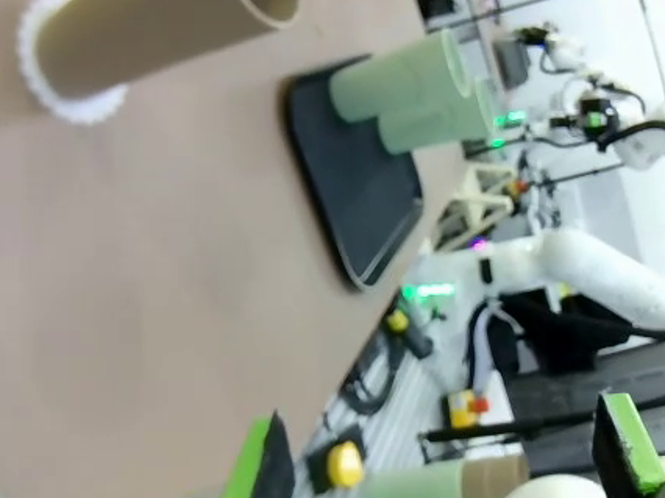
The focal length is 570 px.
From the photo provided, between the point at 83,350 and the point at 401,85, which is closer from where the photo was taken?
the point at 83,350

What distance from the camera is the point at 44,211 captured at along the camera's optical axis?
31.4cm

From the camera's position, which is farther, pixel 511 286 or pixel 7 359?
pixel 511 286

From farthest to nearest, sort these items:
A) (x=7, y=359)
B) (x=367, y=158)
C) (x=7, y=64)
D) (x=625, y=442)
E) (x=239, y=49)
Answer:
(x=367, y=158) > (x=239, y=49) > (x=7, y=64) > (x=7, y=359) > (x=625, y=442)

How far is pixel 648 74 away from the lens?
3.224 m

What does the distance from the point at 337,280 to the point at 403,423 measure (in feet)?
1.753

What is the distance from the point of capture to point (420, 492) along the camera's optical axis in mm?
837

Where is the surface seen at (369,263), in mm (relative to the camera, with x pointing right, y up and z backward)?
(45, -17, -698)

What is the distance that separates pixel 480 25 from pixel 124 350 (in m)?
2.280

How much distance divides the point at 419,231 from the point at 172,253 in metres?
0.541

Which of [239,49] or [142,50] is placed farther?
[239,49]

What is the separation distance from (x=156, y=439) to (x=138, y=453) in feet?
0.065

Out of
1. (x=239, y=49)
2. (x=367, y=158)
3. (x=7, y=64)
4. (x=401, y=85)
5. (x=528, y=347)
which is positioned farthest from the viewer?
(x=528, y=347)

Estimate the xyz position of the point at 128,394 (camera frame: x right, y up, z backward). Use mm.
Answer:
(-133, -95, -347)

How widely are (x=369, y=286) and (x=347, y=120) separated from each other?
0.216 m

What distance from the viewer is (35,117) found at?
0.314 metres

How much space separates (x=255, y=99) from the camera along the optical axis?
21.40 inches

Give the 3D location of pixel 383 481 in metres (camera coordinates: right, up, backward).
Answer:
(0.075, -0.378, -0.867)

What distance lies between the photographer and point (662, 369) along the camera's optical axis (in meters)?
3.611

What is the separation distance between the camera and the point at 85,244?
1.111 ft

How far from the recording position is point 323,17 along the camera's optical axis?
28.34 inches

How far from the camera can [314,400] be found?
538 mm

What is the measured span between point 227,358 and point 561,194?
2.838m
